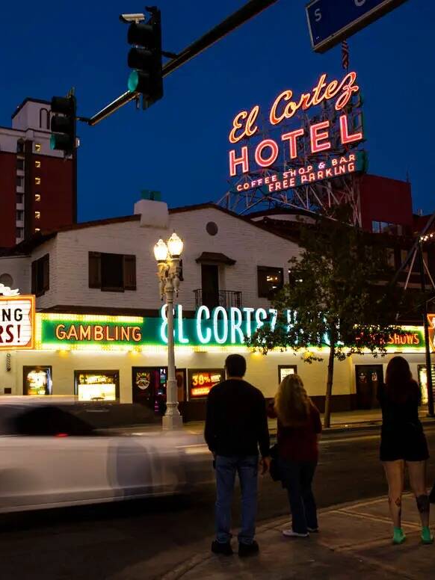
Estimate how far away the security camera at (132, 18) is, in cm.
910.2
